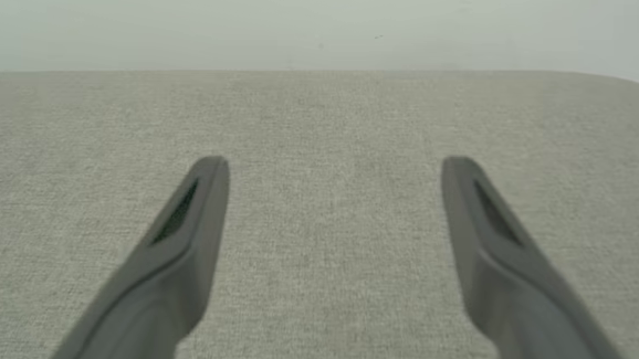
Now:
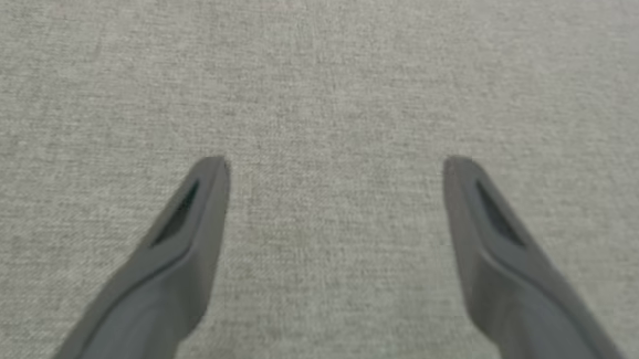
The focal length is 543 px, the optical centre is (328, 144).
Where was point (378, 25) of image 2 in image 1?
[493, 179]
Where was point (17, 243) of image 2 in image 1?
[322, 310]
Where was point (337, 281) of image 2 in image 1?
hidden
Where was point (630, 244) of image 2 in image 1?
out of view
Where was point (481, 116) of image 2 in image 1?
[572, 232]
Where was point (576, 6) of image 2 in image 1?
[630, 153]
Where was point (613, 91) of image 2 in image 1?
out of view
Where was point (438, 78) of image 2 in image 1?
[539, 210]
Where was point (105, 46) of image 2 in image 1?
[335, 204]
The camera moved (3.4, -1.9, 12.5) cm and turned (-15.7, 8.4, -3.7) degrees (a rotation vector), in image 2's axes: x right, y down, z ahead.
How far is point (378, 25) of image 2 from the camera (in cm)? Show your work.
In image 1: (493, 179)
Lens distortion: small
Corrected for the turn = (493, 179) rotated by (15.7, -8.4, 3.7) degrees = (413, 38)
Shift in x = 413 - 378 = 35 px
Pixels from centre = 413 - 328 = 85 px
Depth = (focal length * move right - pixels from centre * move ahead) / shift = (543 * 3.4 - 85 * 12.5) / 35 = (1846.2 - 1062.5) / 35 = 783.7 / 35 = 22.4 cm
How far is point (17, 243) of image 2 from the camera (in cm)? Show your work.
In image 1: (322, 310)
Lens distortion: small
Corrected for the turn = (322, 310) rotated by (15.7, -8.4, 3.7) degrees = (238, 154)
Shift in x = 238 - 17 = 221 px
Pixels from centre = 238 - 328 = -90 px
Depth = (focal length * move right - pixels from centre * move ahead) / shift = (543 * 3.4 - (-90) * 12.5) / 221 = (1846.2 - (-1125)) / 221 = 2971.2 / 221 = 13.4 cm
